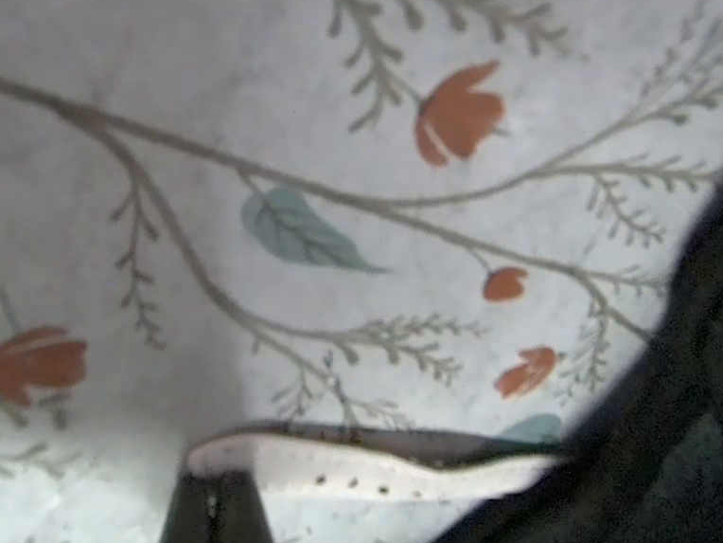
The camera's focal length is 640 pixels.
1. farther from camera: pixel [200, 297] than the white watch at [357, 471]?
no
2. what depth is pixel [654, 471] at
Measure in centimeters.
Roughly 13.6 cm from the viewpoint.
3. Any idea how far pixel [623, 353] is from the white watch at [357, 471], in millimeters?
Roughly 49 mm.
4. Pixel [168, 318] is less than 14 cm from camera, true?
yes
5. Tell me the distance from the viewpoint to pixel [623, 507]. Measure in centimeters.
13.9 cm from the camera.
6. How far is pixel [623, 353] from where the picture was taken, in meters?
Pixel [623, 353] sits about 0.123 m away.
